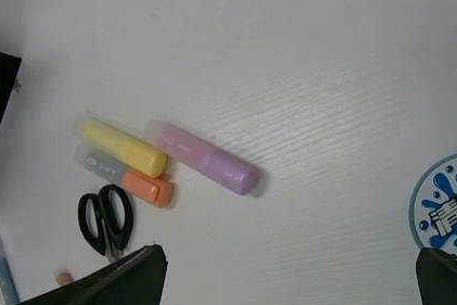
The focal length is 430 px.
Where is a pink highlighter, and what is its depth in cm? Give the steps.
Position in the image: (218, 165)
Edges: (194, 168), (207, 143)
Size in the image = √((207 − 194)² + (168 − 143)²) = 28 px
Physical size ≈ 2.3 cm
Depth = focal length × physical size ÷ size in the image = 430 × 2.3 ÷ 28 = 35.3 cm
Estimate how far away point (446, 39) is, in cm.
28.0
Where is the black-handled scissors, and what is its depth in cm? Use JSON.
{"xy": [112, 237], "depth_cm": 39.4}
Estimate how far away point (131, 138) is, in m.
0.381
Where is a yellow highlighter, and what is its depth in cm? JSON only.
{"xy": [124, 147], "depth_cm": 37.8}
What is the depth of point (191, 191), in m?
0.366
